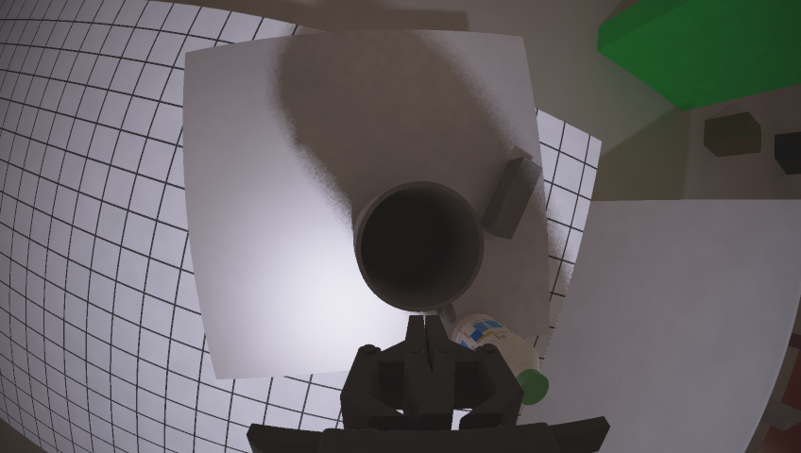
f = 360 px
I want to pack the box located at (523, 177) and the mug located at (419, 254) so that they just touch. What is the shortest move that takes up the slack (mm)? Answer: approximately 45 mm
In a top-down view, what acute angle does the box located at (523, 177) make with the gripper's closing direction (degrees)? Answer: approximately 63 degrees
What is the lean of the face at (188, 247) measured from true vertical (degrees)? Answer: approximately 88 degrees
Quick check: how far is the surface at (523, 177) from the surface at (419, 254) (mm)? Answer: approximately 139 mm
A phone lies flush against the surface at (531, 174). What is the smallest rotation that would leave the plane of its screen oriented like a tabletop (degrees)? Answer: approximately 0 degrees
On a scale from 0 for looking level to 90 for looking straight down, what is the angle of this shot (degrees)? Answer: approximately 80 degrees
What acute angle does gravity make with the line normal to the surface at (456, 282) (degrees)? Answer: approximately 90 degrees
